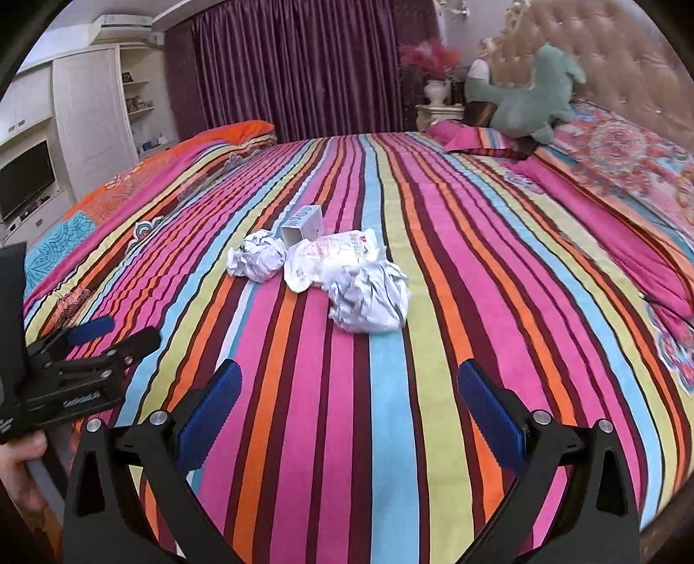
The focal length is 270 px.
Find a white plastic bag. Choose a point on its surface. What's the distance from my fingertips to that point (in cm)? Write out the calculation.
Where the fingertips would meet: pixel (353, 359), depth: about 12.9 cm
White plastic bag: pixel (316, 261), depth: about 29.9 cm
Forward = object depth - fingertip depth = 29.9 - 12.9 = 17.0 cm
Right of the fingertips: about -4.0 cm
Down from the fingertips: about -6.5 cm
Total distance = sqrt(forward^2 + right^2 + down^2) = sqrt(17.0^2 + (-4.0)^2 + (-6.5)^2) = 18.6 cm
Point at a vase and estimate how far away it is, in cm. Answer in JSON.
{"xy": [437, 89], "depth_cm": 149.4}
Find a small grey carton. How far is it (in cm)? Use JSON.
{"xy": [304, 224], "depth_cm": 35.3}
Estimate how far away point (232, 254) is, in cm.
33.0
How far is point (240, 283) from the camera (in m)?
0.340
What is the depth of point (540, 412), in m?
0.061
